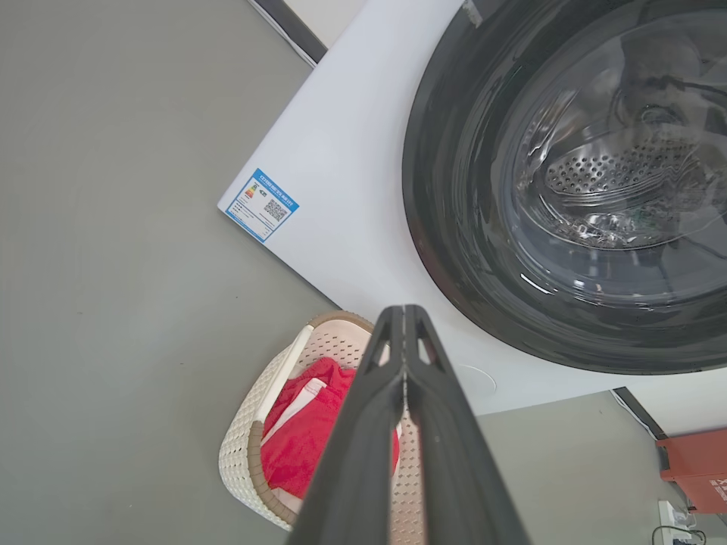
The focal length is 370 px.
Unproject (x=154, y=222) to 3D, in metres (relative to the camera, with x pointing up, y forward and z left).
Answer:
(0.058, 0.445, 0.236)

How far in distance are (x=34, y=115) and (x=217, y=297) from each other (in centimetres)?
27.1

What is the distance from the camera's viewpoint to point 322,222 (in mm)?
433

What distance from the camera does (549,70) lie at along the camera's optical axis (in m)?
0.277

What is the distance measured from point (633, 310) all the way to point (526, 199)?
0.177 m

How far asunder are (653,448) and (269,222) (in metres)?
1.219

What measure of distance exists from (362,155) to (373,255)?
12.1 centimetres

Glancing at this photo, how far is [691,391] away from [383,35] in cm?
111.0

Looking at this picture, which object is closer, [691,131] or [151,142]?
[691,131]

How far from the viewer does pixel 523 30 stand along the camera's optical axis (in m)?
0.251

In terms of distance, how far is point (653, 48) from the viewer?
25.4 centimetres

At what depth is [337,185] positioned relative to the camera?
39.5 centimetres

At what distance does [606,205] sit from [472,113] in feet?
0.609

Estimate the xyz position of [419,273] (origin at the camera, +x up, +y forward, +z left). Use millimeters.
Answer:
(-1, 427, -65)

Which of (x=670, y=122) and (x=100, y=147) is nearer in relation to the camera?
(x=670, y=122)

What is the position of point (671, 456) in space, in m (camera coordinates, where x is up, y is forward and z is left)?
(-0.529, 0.942, -0.869)

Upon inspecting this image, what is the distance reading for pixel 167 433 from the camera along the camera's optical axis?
375mm

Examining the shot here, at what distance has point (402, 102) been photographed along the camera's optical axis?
31.9 centimetres

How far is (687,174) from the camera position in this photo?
314mm

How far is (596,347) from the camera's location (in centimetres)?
39.1

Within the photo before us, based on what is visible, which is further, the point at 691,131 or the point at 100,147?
the point at 100,147
